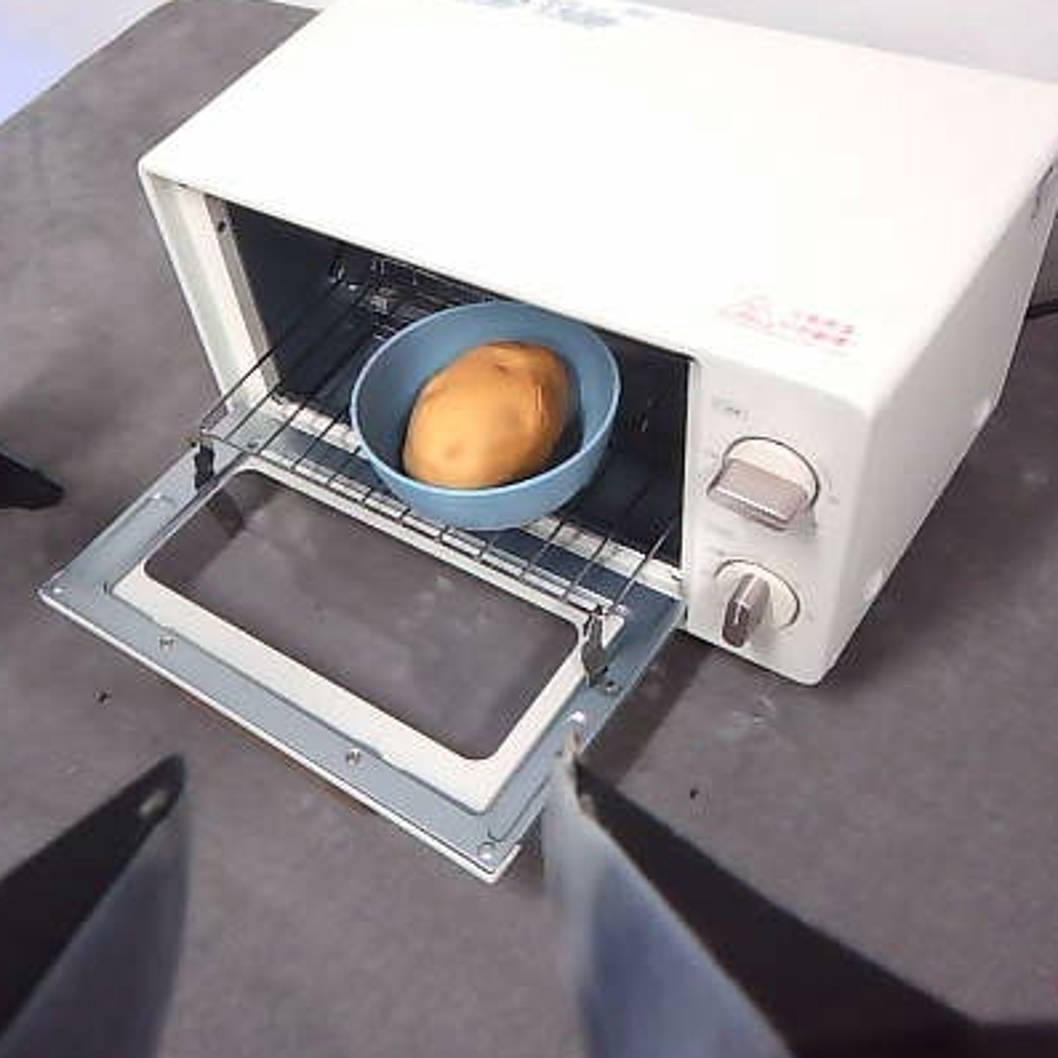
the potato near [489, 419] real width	7.1cm
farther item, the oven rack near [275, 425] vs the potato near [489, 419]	the oven rack
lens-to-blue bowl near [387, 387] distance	55.7cm
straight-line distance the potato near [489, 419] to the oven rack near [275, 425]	19.4cm
